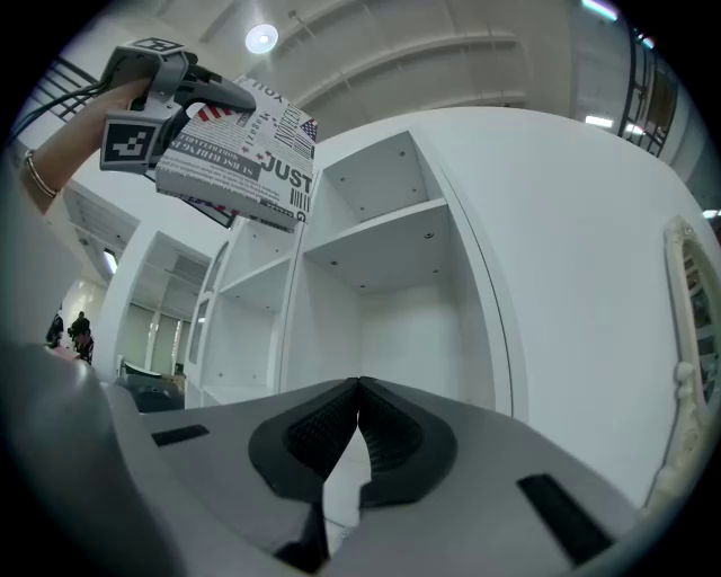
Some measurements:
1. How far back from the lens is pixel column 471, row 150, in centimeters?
It's roughly 53.0 centimeters from the lens.
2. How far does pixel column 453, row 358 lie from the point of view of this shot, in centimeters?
It's 33.4 centimeters away.
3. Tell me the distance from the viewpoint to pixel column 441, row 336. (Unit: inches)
Looks like 14.4 inches.
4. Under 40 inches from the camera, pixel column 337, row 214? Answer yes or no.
yes
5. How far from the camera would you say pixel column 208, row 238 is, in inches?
Its depth is about 61.0 inches.
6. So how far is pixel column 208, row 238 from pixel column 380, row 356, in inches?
They're about 89.4 inches apart.
